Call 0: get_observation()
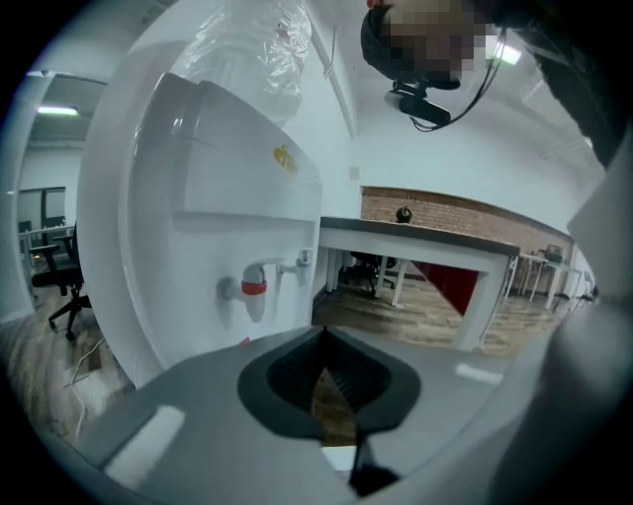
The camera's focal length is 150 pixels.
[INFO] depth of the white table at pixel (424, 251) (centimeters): 27
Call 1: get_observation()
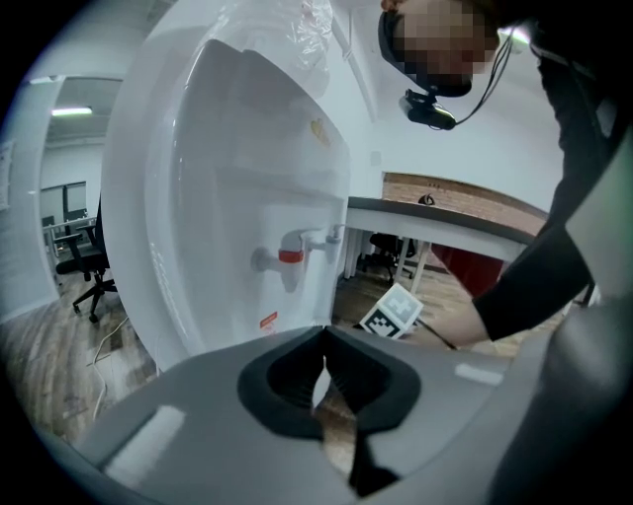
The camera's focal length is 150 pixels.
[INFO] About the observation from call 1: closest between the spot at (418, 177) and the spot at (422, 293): spot at (422, 293)
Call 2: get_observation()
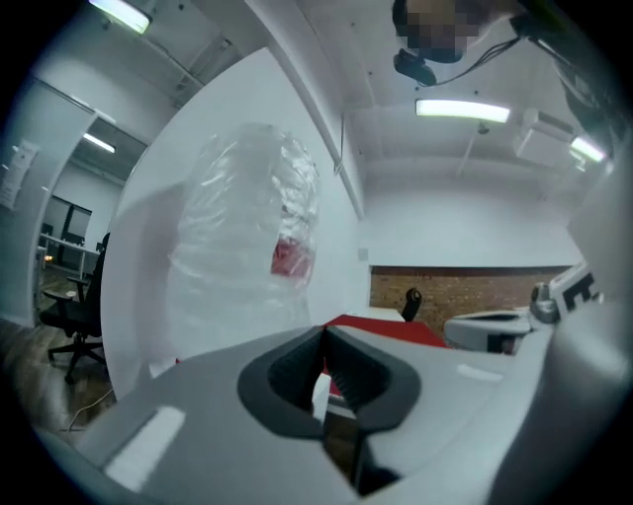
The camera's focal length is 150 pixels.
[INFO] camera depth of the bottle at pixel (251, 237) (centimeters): 18
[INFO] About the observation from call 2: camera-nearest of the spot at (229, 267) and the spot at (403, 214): spot at (229, 267)
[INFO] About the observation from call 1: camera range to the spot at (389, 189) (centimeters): 195
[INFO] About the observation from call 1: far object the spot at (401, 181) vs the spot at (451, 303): spot at (401, 181)
